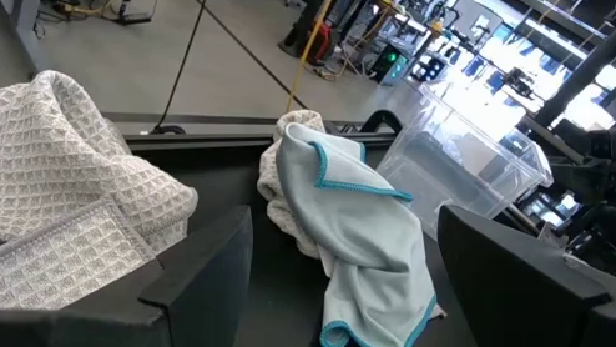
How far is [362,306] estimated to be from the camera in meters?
0.323

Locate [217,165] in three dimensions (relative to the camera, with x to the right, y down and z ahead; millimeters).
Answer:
(-91, -8, 409)

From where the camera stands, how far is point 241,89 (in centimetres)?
295.0

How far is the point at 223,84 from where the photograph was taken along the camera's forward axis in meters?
2.862

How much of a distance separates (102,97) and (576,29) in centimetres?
432.4

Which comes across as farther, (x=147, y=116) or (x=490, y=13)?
(x=490, y=13)

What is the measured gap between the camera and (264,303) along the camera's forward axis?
310mm

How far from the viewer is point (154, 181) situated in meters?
0.237

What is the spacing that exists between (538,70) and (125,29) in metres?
3.900

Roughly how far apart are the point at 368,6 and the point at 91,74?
10.960 feet

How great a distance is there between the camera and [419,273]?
375mm

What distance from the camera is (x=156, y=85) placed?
2.310 metres

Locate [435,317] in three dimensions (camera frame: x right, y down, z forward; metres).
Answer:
(0.129, 0.145, 0.412)

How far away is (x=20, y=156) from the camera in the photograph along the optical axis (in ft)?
0.726

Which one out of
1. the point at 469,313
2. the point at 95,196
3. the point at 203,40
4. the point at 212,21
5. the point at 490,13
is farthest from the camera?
the point at 490,13

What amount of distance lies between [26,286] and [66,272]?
0.051 feet

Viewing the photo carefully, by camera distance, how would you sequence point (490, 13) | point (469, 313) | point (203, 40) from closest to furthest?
1. point (469, 313)
2. point (203, 40)
3. point (490, 13)

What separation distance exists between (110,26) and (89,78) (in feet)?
2.419

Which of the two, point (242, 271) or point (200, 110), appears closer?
point (242, 271)

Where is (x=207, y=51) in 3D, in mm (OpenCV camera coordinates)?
(-789, -956, 3146)

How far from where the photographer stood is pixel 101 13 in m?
2.542

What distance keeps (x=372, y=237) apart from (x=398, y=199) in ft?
0.163

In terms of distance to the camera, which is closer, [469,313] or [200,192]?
[469,313]
